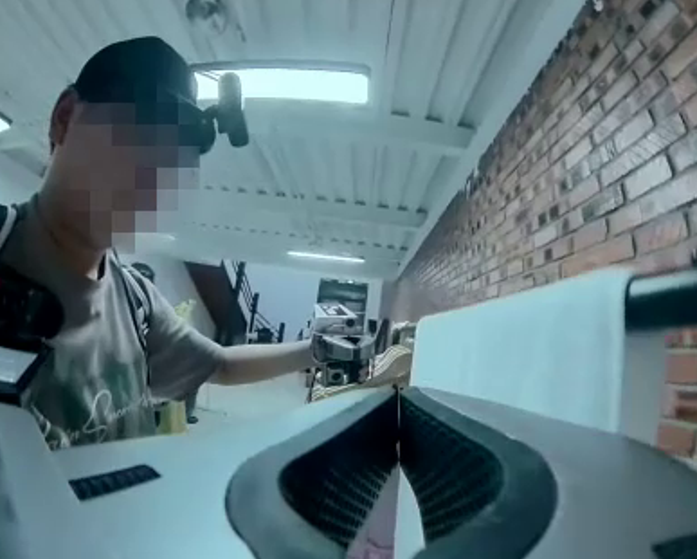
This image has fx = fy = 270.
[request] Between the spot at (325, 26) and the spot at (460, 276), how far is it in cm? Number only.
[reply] 150.3
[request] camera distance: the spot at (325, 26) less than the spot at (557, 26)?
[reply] No.
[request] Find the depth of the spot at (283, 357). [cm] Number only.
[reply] 56.0
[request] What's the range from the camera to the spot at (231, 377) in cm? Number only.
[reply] 56.3
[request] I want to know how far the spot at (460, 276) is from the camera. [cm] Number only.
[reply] 142.4
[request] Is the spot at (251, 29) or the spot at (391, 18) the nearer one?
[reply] spot at (391, 18)
